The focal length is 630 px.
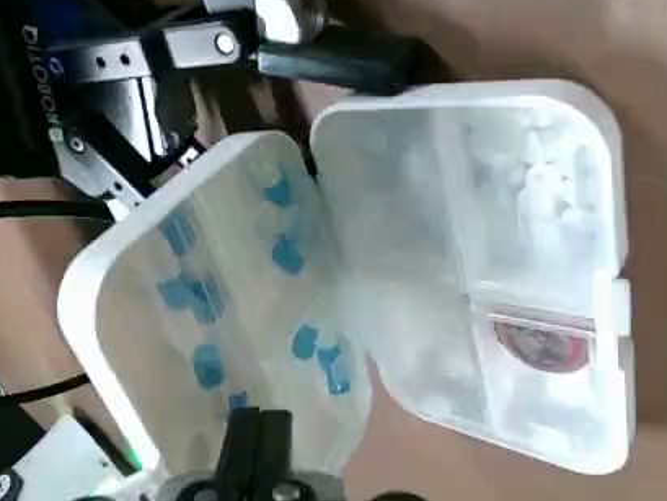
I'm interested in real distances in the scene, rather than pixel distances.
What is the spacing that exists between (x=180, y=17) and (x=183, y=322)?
0.264 ft

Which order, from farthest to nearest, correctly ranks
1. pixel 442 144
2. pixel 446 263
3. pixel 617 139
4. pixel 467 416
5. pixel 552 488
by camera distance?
pixel 552 488 → pixel 467 416 → pixel 446 263 → pixel 442 144 → pixel 617 139

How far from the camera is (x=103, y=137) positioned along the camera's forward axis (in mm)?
186

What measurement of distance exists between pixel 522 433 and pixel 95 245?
0.419ft

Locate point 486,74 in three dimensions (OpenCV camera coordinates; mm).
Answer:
(36, -42, 149)

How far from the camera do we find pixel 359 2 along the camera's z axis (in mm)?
161

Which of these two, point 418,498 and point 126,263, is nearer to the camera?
point 418,498

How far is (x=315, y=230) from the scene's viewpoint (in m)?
0.19

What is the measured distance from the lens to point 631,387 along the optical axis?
0.16 meters

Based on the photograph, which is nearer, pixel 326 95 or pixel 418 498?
pixel 418 498

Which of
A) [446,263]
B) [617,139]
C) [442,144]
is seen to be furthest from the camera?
[446,263]

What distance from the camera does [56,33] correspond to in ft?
0.56

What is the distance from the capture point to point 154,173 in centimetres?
19.2

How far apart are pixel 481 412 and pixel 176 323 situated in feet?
0.32

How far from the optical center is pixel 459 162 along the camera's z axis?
0.496 ft

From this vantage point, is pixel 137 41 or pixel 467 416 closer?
pixel 137 41

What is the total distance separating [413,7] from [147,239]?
0.277 feet

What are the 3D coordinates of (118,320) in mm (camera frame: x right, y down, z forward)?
(-48, 15, 138)

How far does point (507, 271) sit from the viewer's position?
16.0 centimetres

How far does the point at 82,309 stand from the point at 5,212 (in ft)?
0.50

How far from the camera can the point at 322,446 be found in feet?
0.62

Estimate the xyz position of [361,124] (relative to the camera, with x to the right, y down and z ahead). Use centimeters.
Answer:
(0.7, -3.2, 16.0)

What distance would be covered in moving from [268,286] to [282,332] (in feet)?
0.05
